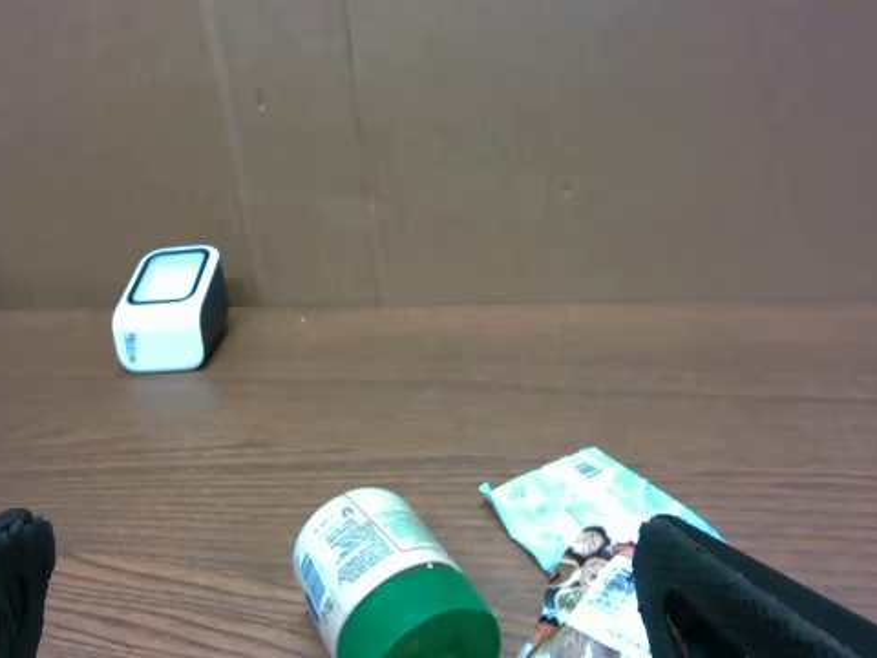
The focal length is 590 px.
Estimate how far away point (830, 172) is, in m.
0.495
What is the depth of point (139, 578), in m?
0.340
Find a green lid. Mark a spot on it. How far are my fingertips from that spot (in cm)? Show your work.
Where the fingertips would meet: pixel (353, 544), depth ~ 9.5 cm
Green lid: pixel (422, 618), depth ~ 21.8 cm
Forward = object depth - fingertip depth = 21.8 - 9.5 = 12.3 cm
Right of the fingertips ~ 2.5 cm
Down from the fingertips ~ 7.3 cm
Straight-line distance = sqrt(forward**2 + right**2 + down**2) = sqrt(12.3**2 + 2.5**2 + 7.3**2) = 14.5 cm
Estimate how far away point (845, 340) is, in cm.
47.6
